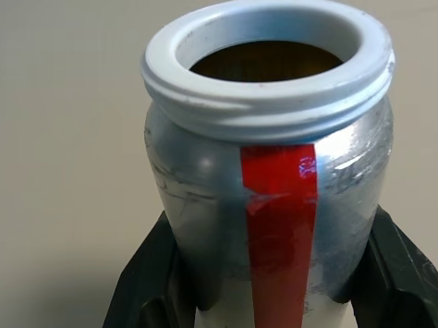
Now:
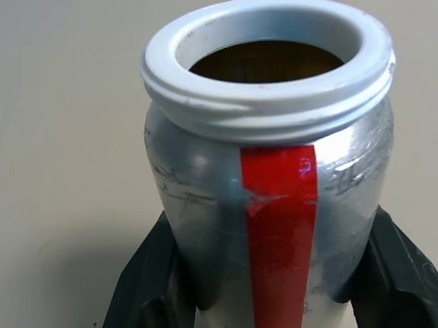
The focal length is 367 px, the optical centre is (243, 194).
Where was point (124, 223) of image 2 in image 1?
[37, 300]
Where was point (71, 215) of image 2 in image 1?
out of view
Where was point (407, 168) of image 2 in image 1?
hidden
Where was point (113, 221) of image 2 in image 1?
[26, 299]
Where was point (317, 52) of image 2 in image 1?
on the gripper
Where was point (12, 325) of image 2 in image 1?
out of view
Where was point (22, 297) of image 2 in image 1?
out of view
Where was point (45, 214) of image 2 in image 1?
out of view
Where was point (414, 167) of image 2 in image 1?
hidden
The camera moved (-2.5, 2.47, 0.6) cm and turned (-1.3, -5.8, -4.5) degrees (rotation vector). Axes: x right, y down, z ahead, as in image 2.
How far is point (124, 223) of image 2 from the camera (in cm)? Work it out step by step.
Same point in image 1: (37, 300)
Lens distortion: small
Corrected for the turn = (37, 300) rotated by (1.3, 5.8, 4.5) degrees = (78, 272)
Disparity in y = 272 - 223 = 49 px
Pixels from centre = 272 - 194 = 78 px
Depth = (focal length * move down - pixels from centre * move ahead) / disparity = (367 * 2.47 - 78 * 0.6) / 49 = (906.49 - 46.8) / 49 = 859.69 / 49 = 17.5 cm
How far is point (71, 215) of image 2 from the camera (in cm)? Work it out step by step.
Same point in image 1: out of view, so can't triangulate
Estimated depth ≈ 17.6 cm
